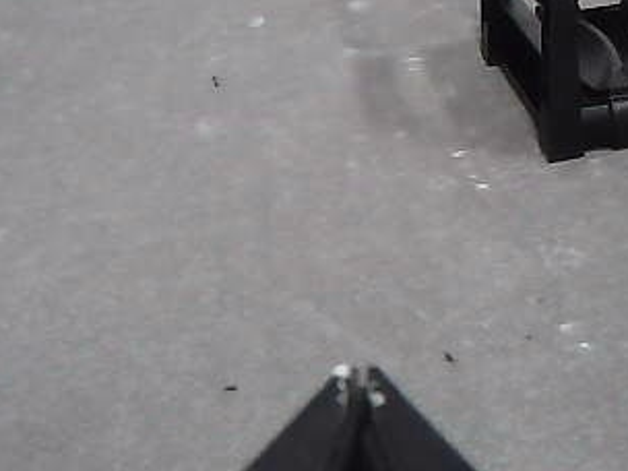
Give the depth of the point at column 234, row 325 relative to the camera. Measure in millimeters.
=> ~342 mm
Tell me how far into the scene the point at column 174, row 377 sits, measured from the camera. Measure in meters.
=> ~0.323 m
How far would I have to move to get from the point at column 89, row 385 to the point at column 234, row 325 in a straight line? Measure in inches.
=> ~2.1 in
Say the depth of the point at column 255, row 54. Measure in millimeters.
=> ~539 mm
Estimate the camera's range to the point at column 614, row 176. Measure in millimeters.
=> ~389 mm
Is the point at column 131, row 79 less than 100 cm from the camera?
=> yes
